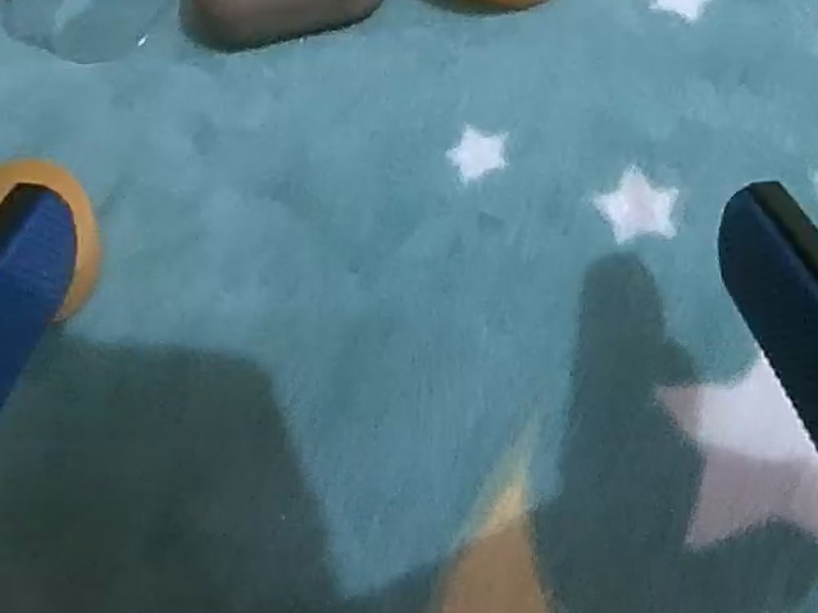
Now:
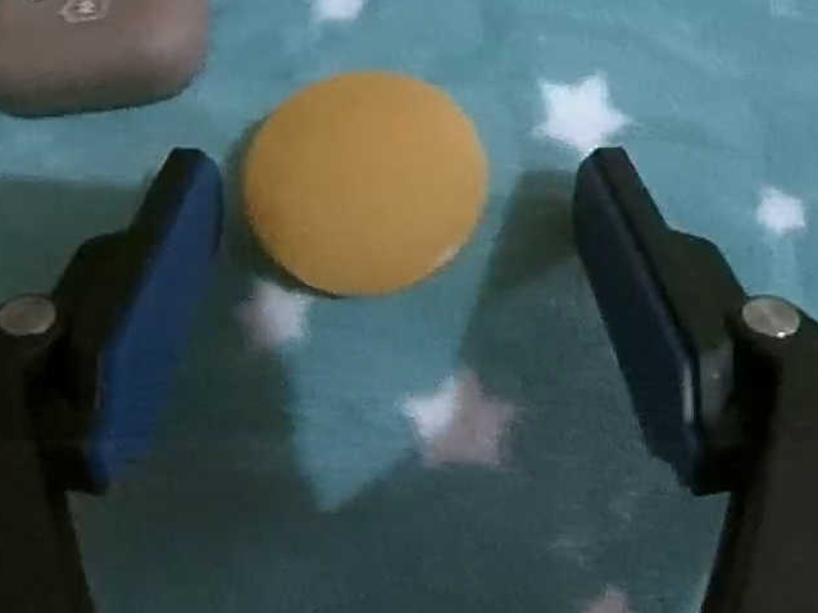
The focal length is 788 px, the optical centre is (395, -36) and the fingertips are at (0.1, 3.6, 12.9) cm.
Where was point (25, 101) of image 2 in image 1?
[240, 30]
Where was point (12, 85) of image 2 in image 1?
[235, 11]
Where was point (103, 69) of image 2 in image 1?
out of view
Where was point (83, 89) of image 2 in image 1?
[298, 7]
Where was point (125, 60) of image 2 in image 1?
out of view
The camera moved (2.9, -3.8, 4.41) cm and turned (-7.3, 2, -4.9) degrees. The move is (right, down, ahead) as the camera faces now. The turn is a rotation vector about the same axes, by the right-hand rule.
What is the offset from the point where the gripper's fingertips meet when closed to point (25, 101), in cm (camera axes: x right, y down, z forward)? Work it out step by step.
Match in image 1: (240, 30)
Lens distortion: too large to triangulate
Depth by eye: about 13.9 cm
Right of the camera: about -7.2 cm
Down from the camera: about 2.7 cm
Offset = (right, down, depth) - fingertips = (-7.2, 2.7, 13.9) - (0.1, 3.6, 12.9) = (-7.3, -0.9, 1.0) cm
Between the fingers? no
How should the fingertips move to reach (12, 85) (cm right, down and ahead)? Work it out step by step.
Match in image 1: (235, 11)
Lens distortion: too large to triangulate
Depth by eye: about 13.6 cm
Right of the camera: about -7.3 cm
Down from the camera: about 2.3 cm
Offset = (right, down, depth) - fingertips = (-7.3, 2.3, 13.6) - (0.1, 3.6, 12.9) = (-7.4, -1.3, 0.7) cm
Between the fingers? no
